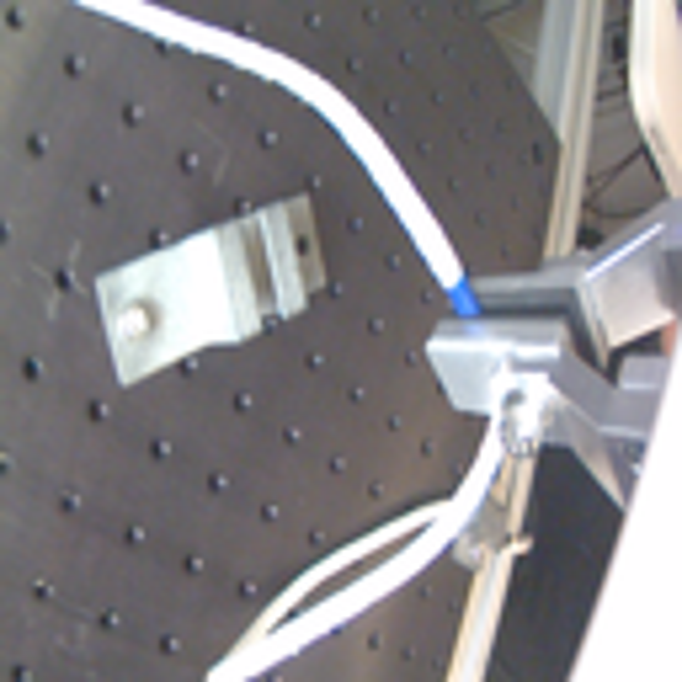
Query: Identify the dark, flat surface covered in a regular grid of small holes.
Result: It is a perforated tabletop, like an optical breadboard.
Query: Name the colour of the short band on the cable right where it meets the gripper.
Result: The short band is blue.
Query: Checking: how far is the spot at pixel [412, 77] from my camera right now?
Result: roughly 251 millimeters
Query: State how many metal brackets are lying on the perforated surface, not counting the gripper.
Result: One bracket.
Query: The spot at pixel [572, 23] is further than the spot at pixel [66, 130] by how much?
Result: roughly 230 millimeters
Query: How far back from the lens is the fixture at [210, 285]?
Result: roughly 170 millimeters
